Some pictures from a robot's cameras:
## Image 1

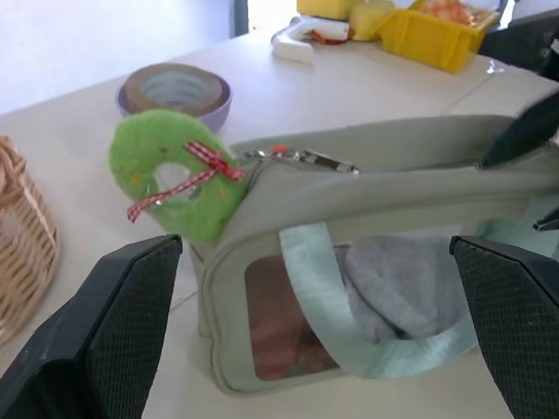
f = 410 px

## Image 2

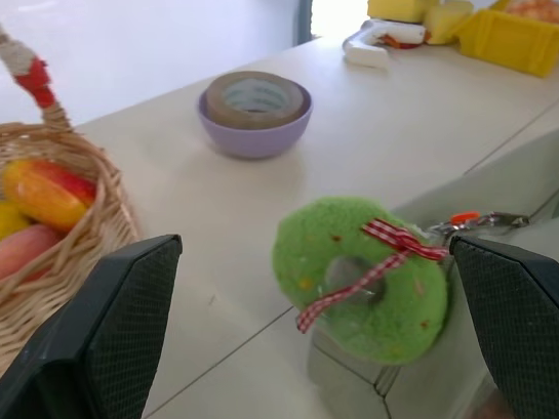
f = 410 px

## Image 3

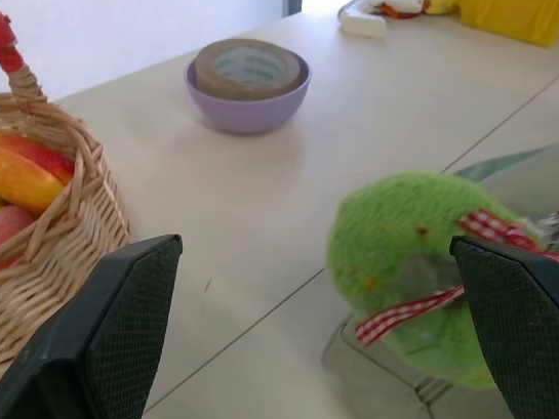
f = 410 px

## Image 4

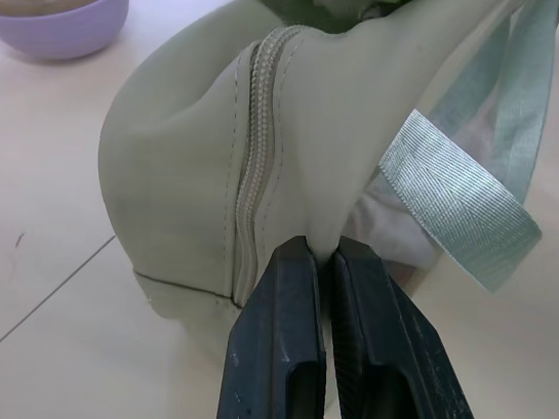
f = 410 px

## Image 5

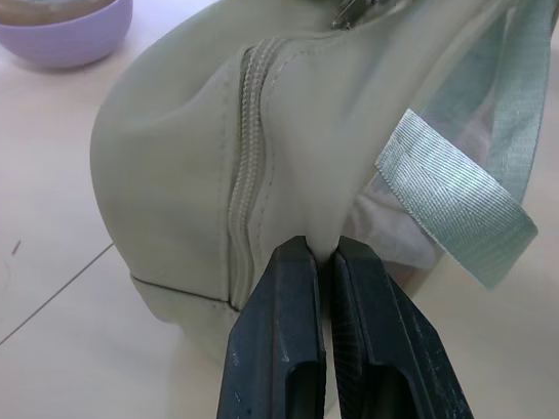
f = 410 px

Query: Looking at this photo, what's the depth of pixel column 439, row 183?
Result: Roughly 10.1 cm
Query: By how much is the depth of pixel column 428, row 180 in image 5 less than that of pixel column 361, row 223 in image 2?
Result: 4.7 cm
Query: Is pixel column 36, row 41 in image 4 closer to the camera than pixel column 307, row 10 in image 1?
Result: Yes
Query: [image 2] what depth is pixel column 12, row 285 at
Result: Roughly 21.7 cm
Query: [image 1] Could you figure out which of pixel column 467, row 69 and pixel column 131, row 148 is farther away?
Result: Pixel column 467, row 69
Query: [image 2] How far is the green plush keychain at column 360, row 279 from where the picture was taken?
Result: Roughly 15.1 cm
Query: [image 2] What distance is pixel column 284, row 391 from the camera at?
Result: Roughly 26.9 cm
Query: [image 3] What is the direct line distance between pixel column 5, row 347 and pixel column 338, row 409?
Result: Roughly 19.1 cm
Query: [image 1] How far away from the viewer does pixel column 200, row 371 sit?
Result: Roughly 28.2 cm
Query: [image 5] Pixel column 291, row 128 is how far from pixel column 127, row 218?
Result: Roughly 6.2 cm
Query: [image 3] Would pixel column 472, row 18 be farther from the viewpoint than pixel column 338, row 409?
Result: Yes
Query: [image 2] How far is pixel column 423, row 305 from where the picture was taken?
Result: Roughly 14.4 cm
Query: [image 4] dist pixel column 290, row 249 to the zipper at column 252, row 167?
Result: Roughly 2.9 cm
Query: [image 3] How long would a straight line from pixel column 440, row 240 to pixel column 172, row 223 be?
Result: Roughly 26.0 cm
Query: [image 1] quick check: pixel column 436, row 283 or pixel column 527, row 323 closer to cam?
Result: Pixel column 527, row 323
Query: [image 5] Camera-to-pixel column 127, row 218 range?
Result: Roughly 12.3 cm
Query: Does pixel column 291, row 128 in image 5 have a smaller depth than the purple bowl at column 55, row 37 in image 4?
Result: Yes
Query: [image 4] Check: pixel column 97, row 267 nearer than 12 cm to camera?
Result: No
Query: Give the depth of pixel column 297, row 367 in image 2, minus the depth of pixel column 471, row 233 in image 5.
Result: 17.6 cm
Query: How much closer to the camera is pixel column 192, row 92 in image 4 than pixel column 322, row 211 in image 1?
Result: 8.1 cm
